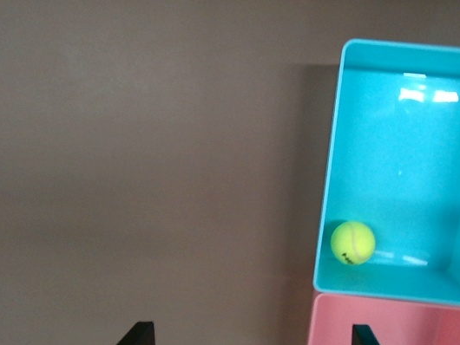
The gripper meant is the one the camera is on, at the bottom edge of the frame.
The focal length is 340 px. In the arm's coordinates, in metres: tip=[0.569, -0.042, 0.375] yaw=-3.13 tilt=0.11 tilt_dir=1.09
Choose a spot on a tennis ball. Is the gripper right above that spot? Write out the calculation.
Tennis ball: at (351, 240)
Going straight down, the gripper lands at: (281, 196)
Error right in the picture ≈ 0.102 m
Error up in the picture ≈ -0.055 m
Picture right, in the arm's axes = (cos(yaw), sin(yaw)) = (cos(-3.13), sin(-3.13)) = (-1.000, -0.012)
Picture up, in the arm's axes = (-sin(yaw), cos(yaw)) = (0.012, -1.000)
Move = error right × picture right + error up × picture up = 0.102 × (-1.000, -0.012) + (-0.055) × (0.012, -1.000) = (-0.103, 0.054) m
Target = tip + move = (0.569, -0.042) + (-0.103, 0.054) = (0.466, 0.012) m
Distance to move = √((-0.103)² + 0.054²) = 0.116 m
Lined up (within 0.02 m)? 0.116 ≥ 0.02, so no
